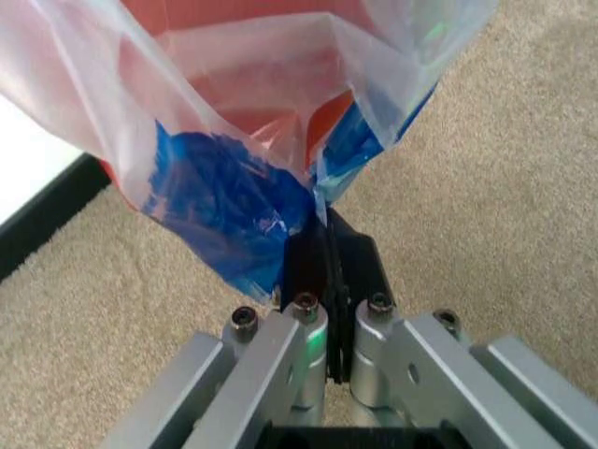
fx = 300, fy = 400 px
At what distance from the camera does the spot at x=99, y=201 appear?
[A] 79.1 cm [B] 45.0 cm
[B] 45.0 cm
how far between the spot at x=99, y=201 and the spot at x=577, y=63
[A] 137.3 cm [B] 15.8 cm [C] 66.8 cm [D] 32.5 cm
[C] 66.8 cm
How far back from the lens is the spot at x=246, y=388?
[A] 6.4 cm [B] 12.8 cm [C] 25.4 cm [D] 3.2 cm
[A] 6.4 cm
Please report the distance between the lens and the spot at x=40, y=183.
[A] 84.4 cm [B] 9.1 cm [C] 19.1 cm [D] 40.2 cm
[D] 40.2 cm
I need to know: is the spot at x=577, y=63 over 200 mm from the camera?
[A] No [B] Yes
[B] Yes
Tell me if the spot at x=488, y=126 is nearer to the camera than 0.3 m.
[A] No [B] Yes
[A] No
